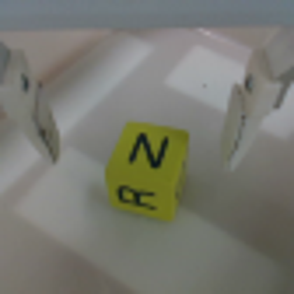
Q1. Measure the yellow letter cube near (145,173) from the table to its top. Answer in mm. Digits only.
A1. 36

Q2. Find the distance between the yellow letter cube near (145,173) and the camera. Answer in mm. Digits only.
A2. 174

